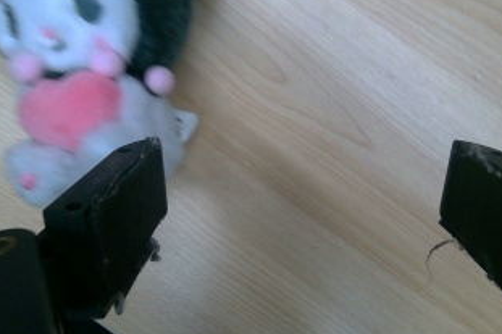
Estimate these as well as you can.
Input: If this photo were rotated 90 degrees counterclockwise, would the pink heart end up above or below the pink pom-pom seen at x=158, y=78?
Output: below
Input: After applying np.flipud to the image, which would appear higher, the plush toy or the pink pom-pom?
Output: the pink pom-pom
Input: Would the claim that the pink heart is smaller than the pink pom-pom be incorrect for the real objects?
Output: yes
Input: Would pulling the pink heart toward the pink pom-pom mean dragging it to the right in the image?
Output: yes
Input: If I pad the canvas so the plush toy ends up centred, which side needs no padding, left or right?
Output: right
